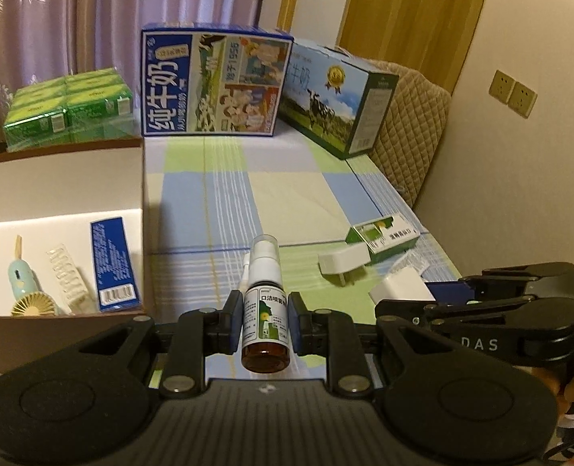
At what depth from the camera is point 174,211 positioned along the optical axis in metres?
0.413

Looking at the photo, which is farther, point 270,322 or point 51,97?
point 51,97

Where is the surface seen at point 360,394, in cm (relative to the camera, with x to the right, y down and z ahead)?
(1.7, 3.6, 5.9)

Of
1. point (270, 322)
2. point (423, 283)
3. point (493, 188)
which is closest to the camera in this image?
point (270, 322)

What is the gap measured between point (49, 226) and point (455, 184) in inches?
44.21

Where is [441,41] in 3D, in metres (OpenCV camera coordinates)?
(0.494, -0.589, 0.701)

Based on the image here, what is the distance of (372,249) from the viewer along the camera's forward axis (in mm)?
404

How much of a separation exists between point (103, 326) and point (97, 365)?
0.464ft

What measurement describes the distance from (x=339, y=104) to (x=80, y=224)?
1.689 ft

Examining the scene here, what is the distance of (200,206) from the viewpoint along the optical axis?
1.417ft

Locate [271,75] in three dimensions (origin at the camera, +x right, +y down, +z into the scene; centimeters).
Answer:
(-2.7, -30.3, 52.1)

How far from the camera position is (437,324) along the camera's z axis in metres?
0.136

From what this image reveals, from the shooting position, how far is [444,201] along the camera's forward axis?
0.990 m

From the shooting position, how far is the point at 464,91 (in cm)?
81.3

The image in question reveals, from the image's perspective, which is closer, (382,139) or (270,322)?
(270,322)

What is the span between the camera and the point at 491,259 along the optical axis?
0.811m

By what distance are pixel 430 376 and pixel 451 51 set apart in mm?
1050

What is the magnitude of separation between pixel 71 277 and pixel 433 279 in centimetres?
48.4

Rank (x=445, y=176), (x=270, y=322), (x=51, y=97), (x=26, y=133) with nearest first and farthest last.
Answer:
(x=270, y=322)
(x=26, y=133)
(x=51, y=97)
(x=445, y=176)

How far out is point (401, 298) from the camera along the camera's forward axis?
0.657 ft

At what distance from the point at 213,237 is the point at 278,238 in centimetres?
9.1

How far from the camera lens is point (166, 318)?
0.296 m

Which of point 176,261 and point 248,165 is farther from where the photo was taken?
point 248,165
